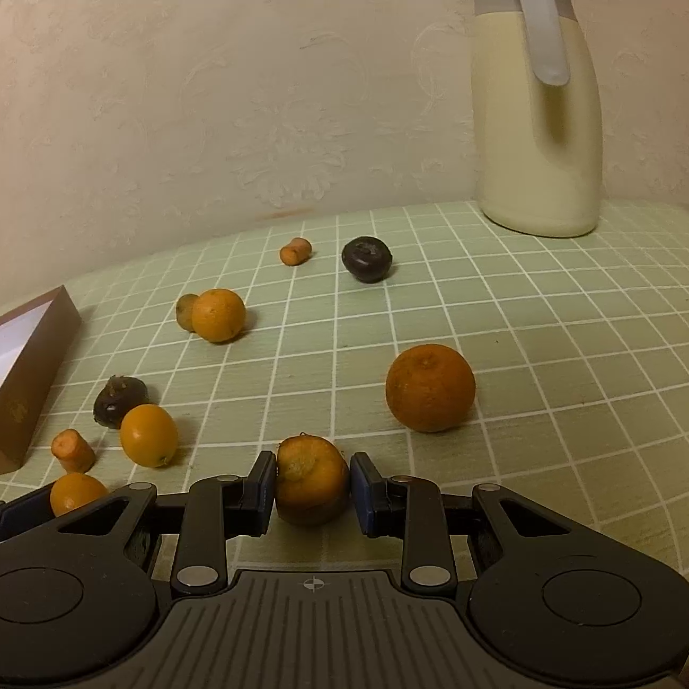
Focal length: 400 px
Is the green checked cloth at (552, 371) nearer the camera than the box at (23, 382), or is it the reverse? The green checked cloth
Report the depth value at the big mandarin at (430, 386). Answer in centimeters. Around 16.8 cm
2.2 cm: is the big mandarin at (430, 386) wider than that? Yes
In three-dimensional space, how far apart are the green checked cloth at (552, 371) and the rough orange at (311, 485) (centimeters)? Around 15.8 cm
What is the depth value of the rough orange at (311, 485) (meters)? Around 0.128 m
